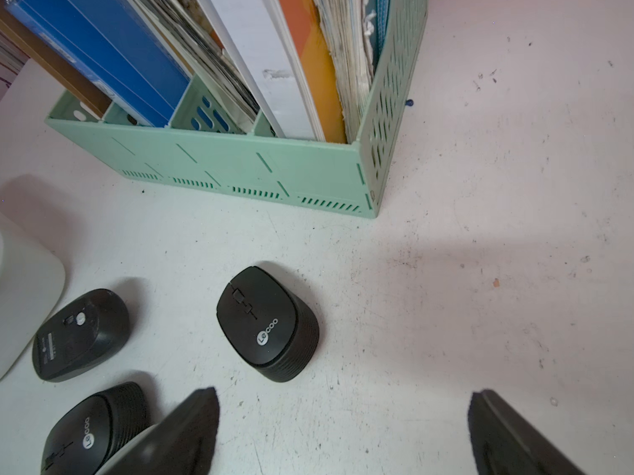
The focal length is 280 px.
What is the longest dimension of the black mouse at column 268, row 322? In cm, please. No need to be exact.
It's about 9 cm long.
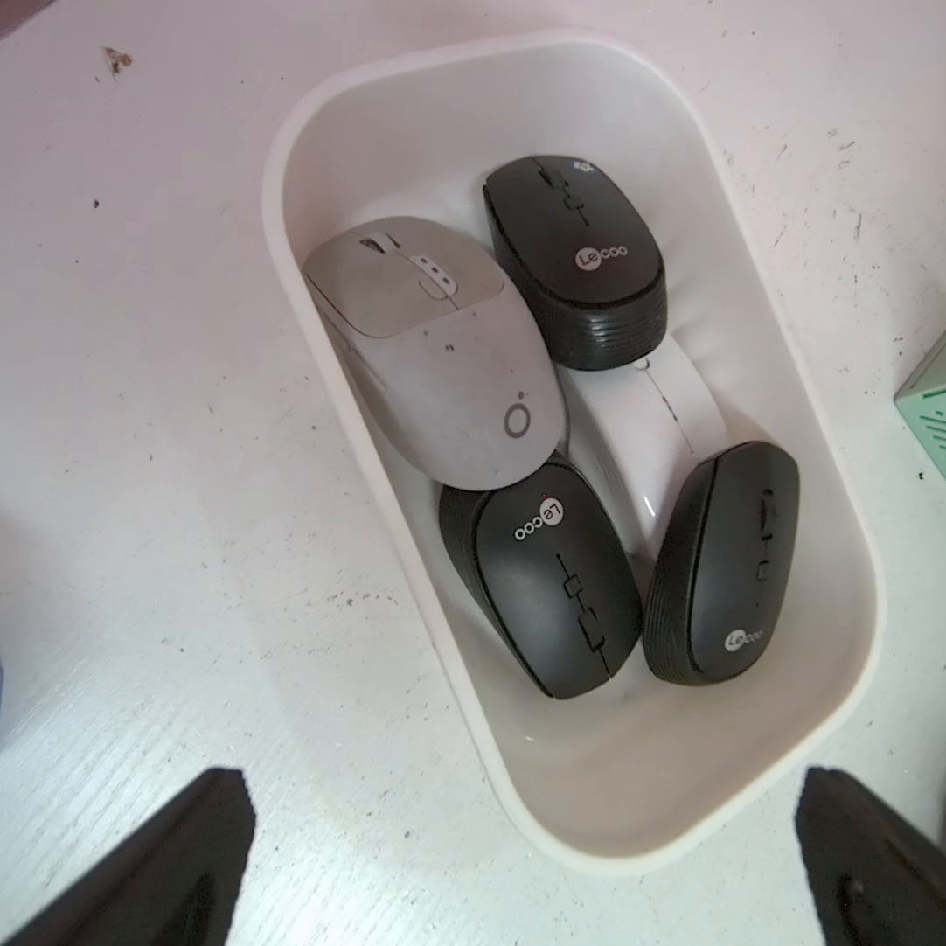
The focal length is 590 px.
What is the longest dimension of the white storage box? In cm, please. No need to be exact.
It's about 25 cm long.
